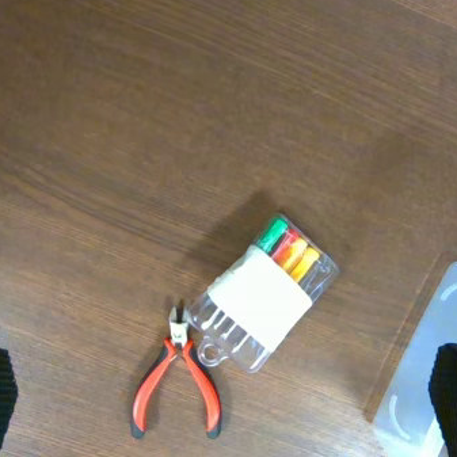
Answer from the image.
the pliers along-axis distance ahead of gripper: 8.0 inches
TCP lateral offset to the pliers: left: 1.5 inches
